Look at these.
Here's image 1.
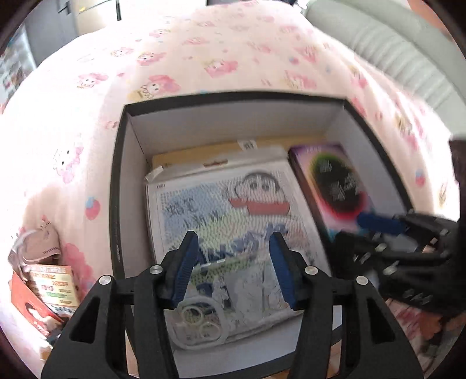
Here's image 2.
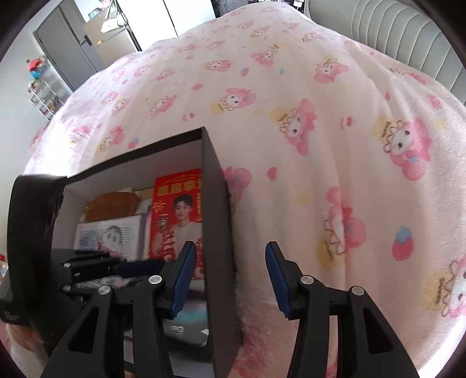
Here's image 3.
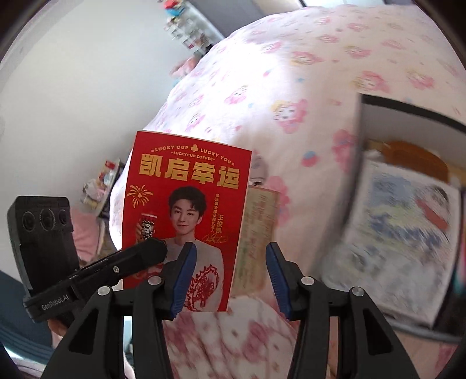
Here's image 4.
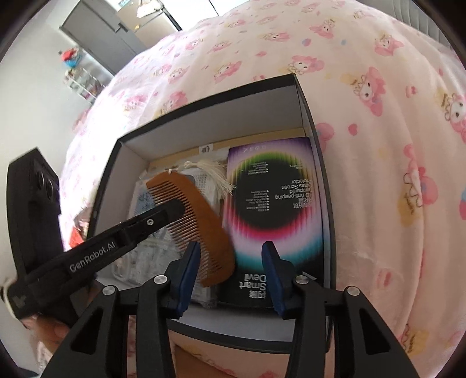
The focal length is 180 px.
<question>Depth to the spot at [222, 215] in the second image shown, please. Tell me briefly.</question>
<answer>Roughly 193 mm from the viewpoint.</answer>
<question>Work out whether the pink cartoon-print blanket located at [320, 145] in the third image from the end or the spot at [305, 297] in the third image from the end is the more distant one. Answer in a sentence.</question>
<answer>The pink cartoon-print blanket located at [320, 145] in the third image from the end sits farther back.</answer>
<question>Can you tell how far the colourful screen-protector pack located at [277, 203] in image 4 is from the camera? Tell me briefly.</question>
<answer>179 mm from the camera.</answer>
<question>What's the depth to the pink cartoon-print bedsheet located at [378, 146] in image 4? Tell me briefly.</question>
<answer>Around 162 mm.</answer>
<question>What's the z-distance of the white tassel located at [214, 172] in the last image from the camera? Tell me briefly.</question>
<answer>I'd say 225 mm.</answer>
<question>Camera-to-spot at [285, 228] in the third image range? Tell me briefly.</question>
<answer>About 252 mm.</answer>
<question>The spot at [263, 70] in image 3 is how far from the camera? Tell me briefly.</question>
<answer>About 416 mm.</answer>
